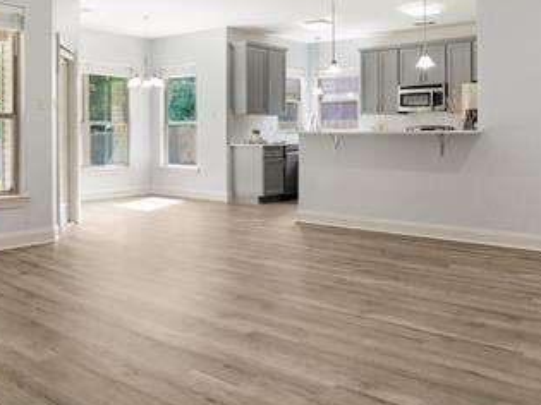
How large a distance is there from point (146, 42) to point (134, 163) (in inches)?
84.8

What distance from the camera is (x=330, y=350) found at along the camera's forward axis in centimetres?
299

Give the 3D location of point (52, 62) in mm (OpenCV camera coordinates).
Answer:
(-2212, -1417, 5552)

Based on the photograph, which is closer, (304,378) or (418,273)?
(304,378)

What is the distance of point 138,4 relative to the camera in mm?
7182

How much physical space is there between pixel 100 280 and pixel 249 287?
111 centimetres

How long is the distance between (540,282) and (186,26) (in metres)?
6.34

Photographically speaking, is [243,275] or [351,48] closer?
[243,275]

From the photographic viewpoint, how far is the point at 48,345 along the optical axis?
2.89m

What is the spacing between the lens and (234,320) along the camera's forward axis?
3.41m

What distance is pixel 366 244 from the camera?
5879 mm

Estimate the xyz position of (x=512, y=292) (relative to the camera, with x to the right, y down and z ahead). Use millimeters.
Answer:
(1606, 593, 4218)

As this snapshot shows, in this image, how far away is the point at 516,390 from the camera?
2636mm

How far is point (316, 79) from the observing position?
1098 centimetres

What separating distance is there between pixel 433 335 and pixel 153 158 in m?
7.46

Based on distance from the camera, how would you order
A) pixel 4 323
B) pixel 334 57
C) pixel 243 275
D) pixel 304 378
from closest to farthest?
pixel 304 378
pixel 4 323
pixel 243 275
pixel 334 57

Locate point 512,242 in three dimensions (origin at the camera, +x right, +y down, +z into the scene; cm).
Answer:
(226, 36, 589)

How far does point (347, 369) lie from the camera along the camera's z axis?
9.07 ft

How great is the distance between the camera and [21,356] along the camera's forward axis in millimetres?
2742

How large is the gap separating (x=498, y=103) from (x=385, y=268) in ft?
7.35

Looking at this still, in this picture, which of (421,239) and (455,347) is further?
(421,239)

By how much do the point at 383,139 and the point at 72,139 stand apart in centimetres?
365

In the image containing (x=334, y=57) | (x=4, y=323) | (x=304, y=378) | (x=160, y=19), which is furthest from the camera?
(x=334, y=57)
